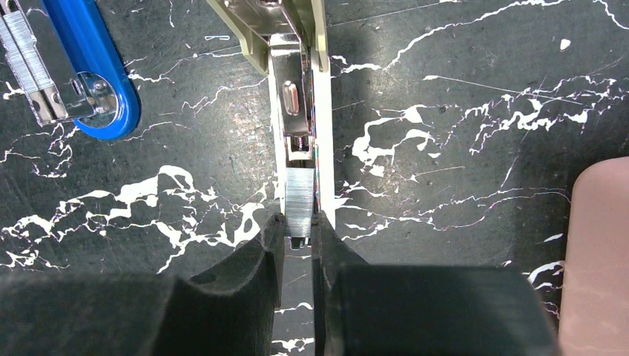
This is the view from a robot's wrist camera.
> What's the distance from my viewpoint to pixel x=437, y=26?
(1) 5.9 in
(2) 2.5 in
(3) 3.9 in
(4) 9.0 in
1
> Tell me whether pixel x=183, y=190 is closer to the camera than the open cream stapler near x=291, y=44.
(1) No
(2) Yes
1
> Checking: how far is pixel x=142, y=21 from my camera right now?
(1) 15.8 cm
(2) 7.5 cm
1
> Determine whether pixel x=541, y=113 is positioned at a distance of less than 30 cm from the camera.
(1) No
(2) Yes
2
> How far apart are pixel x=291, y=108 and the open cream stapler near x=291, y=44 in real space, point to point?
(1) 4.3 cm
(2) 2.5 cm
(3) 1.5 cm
2
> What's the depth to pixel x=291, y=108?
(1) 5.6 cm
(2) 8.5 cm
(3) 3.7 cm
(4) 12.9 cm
4
